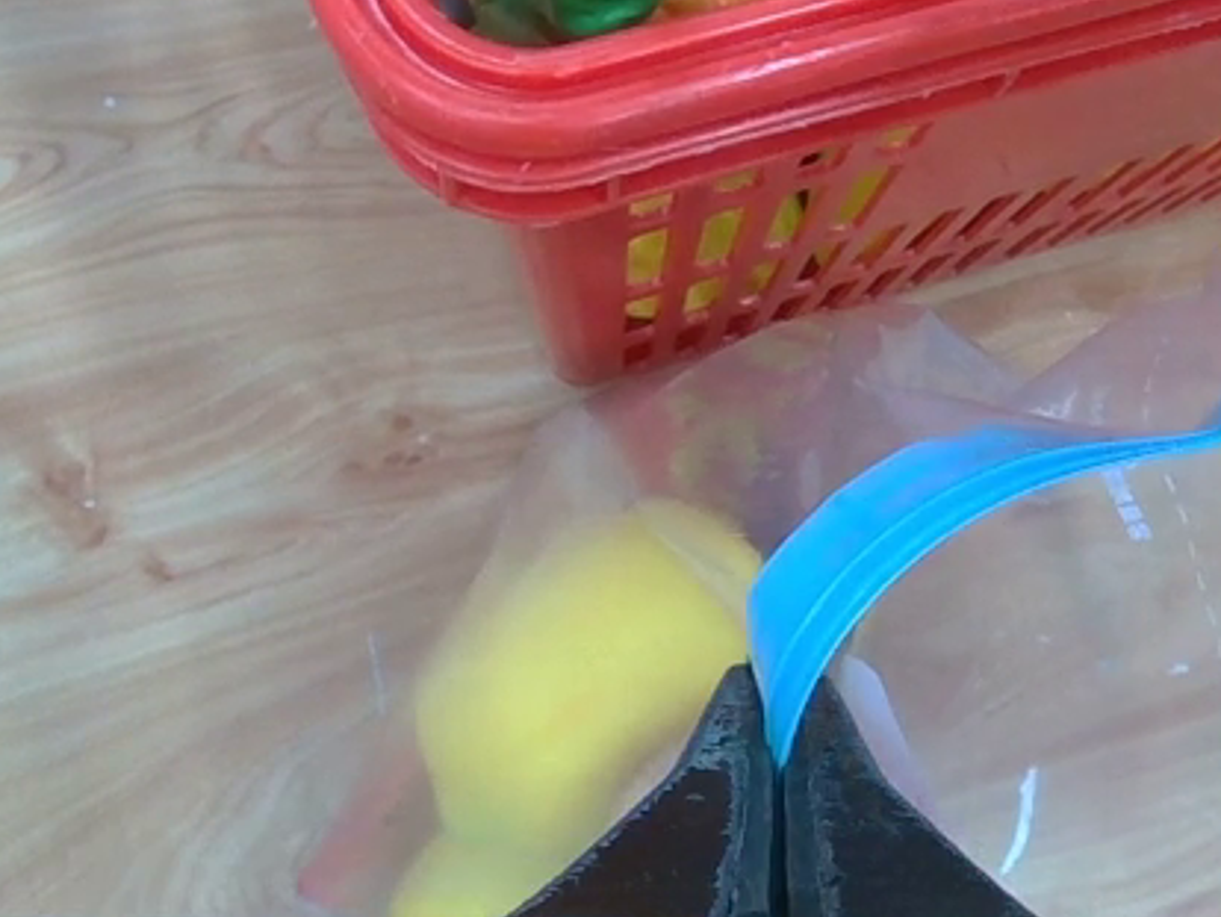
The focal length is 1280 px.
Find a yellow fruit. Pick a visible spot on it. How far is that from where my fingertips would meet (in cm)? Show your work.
Where the fingertips would meet: pixel (781, 698), depth ≈ 14.9 cm
Yellow fruit: pixel (573, 667), depth ≈ 26.9 cm
Forward = object depth - fingertip depth = 26.9 - 14.9 = 12.0 cm
Right of the fingertips ≈ -4.5 cm
Down from the fingertips ≈ 0.8 cm
Straight-line distance = √(forward² + right² + down²) = √(12.0² + (-4.5)² + 0.8²) = 12.8 cm
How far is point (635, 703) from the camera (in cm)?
26.8
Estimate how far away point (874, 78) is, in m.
0.16
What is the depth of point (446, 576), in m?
0.37
